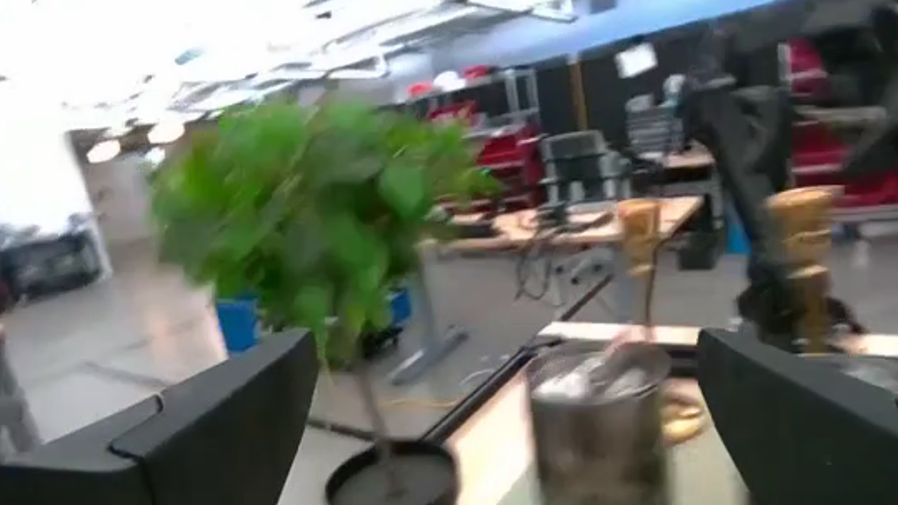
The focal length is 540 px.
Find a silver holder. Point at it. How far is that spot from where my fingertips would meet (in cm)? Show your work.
Where the fingertips would meet: at (512, 357), depth ~ 11.0 cm
Silver holder: at (602, 449), depth ~ 26.3 cm
Forward = object depth - fingertip depth = 26.3 - 11.0 = 15.3 cm
Right of the fingertips ~ 5.8 cm
Down from the fingertips ~ 7.2 cm
Straight-line distance = sqrt(forward**2 + right**2 + down**2) = sqrt(15.3**2 + 5.8**2 + 7.2**2) = 17.9 cm
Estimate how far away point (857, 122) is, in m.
0.435
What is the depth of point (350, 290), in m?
0.328
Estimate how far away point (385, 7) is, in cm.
513.9
